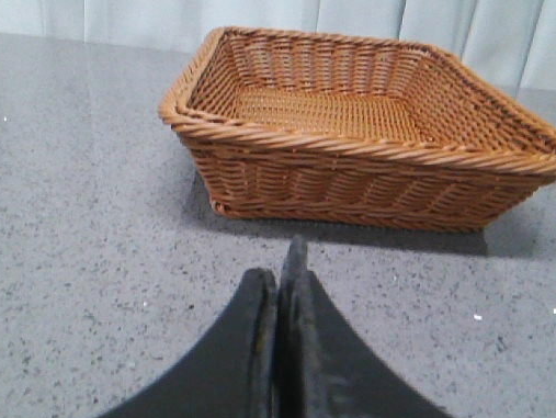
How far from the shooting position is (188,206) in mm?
336

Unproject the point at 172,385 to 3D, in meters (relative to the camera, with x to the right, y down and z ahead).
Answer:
(-0.014, 0.023, 0.073)

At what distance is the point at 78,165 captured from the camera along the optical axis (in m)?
0.375

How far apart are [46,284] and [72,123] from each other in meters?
0.231

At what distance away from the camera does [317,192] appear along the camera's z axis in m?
0.306

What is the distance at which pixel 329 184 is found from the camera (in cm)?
29.8

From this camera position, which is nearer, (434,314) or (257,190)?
(434,314)

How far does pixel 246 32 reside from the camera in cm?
55.9

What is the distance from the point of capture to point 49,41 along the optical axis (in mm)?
719

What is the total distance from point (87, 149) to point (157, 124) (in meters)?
0.081

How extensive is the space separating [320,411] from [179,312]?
0.608 ft

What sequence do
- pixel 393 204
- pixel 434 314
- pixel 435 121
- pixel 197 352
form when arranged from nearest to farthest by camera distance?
pixel 197 352, pixel 434 314, pixel 393 204, pixel 435 121

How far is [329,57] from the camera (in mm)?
570

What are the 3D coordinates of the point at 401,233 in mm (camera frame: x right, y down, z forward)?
(77, 15, 333)

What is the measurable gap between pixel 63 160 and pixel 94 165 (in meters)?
0.023

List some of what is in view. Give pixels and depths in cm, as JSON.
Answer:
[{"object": "brown wicker basket", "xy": [373, 128], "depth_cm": 48.3}]

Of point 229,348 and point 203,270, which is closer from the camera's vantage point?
point 229,348

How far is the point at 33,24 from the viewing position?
72.5cm
